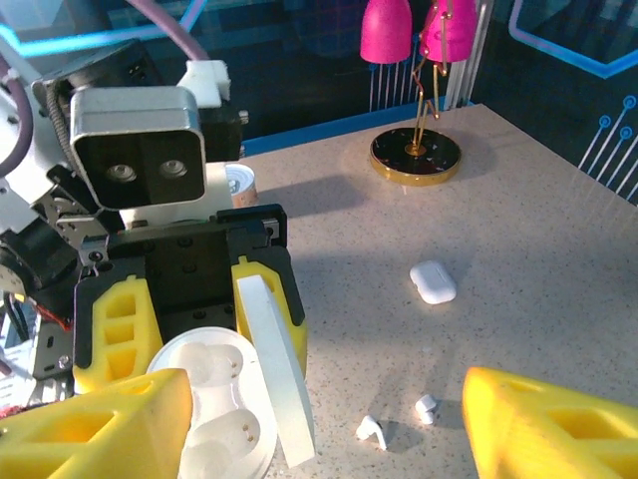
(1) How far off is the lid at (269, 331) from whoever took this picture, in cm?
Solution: Approximately 11.7 centimeters.
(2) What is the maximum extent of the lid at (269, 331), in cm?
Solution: Approximately 5.7 centimeters.
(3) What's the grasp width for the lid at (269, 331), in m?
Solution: Approximately 0.011 meters.
